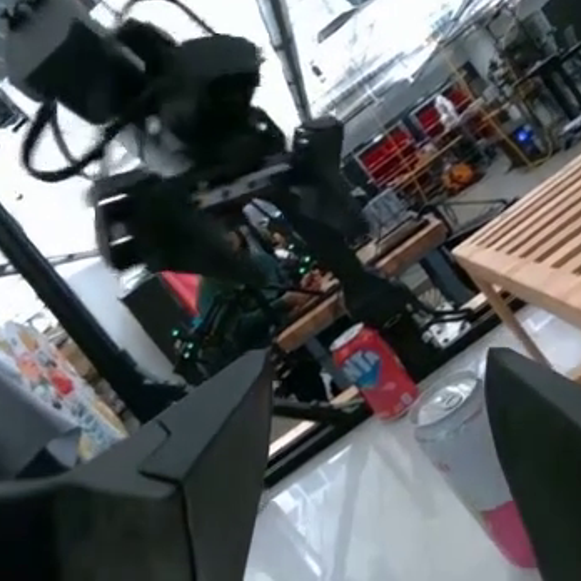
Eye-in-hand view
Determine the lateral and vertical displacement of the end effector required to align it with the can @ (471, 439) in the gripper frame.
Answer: right by 7.2 centimetres, down by 14.9 centimetres
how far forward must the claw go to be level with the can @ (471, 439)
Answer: roughly 17.5 centimetres
